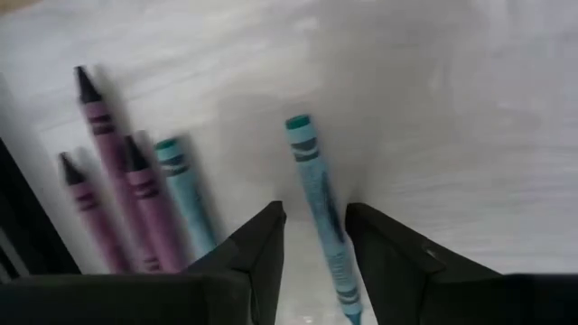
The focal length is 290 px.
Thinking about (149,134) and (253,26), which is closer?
(253,26)

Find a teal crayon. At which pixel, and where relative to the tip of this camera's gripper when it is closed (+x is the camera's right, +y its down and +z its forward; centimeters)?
[321,205], offset (0.1, -0.4, -0.2)

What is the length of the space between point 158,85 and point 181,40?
0.062ft

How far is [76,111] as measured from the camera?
0.380 ft

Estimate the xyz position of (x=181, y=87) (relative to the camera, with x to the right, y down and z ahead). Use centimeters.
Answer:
(-3.9, -2.8, 10.4)

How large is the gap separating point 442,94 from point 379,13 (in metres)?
0.03

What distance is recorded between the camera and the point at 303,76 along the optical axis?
95 millimetres

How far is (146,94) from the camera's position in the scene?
4.24 inches

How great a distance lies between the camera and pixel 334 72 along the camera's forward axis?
9.3 centimetres

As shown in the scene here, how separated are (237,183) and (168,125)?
0.03 meters

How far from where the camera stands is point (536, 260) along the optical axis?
0.337 feet

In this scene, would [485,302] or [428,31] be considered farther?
[428,31]

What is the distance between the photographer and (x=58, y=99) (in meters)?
0.12

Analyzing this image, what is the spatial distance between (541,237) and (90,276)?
12.9cm

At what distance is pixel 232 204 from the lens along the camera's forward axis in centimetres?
11.8

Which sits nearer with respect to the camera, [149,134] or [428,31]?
[428,31]

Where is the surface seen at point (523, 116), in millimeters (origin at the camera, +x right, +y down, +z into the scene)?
(70, -15, 88)

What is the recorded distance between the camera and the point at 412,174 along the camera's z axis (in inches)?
3.95
